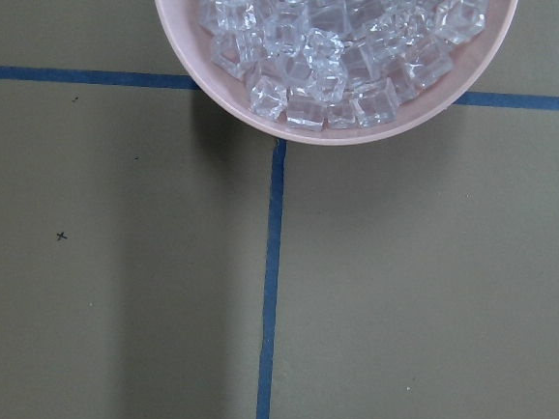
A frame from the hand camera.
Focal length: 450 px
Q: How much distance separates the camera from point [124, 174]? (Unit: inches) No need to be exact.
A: 14 inches
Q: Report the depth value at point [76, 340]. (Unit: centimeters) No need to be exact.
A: 36 centimeters
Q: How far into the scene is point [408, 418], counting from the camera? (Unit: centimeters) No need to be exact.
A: 35 centimeters
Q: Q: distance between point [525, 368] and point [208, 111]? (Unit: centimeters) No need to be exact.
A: 32 centimeters
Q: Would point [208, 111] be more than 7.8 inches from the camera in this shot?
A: Yes
